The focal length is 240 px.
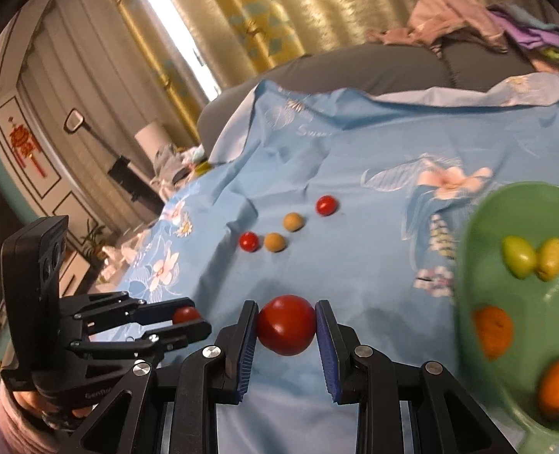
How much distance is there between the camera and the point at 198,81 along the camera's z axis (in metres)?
0.935

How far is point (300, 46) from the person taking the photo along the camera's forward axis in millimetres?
810

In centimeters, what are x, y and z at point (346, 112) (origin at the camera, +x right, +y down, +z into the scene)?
(15.0, -26.5, 48.5)

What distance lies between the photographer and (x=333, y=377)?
67mm

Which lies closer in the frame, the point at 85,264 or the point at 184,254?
the point at 184,254

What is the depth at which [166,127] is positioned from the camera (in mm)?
1177

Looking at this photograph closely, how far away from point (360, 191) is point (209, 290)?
24.0 centimetres

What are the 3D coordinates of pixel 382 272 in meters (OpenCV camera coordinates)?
(0.103, 0.045, 0.220)

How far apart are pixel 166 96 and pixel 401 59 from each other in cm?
115.4

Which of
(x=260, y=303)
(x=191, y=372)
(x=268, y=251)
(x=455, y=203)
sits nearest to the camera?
(x=191, y=372)

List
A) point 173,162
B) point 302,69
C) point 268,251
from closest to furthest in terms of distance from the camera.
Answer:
1. point 268,251
2. point 302,69
3. point 173,162

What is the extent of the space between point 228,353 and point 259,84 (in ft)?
2.060

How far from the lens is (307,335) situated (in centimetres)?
10.3

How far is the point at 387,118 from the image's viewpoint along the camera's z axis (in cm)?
47.2

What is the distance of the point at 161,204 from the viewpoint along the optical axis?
54.22 inches

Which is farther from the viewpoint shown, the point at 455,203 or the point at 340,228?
the point at 340,228

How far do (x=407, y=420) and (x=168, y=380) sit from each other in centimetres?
13.6

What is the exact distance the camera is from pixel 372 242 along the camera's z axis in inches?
10.04

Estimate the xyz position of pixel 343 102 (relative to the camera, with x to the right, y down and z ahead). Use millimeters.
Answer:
(141, -284, 474)

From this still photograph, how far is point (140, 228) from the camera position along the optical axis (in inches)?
73.76

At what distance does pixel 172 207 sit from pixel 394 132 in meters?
0.559

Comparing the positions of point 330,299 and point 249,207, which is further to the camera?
point 249,207

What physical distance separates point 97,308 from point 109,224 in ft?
7.850
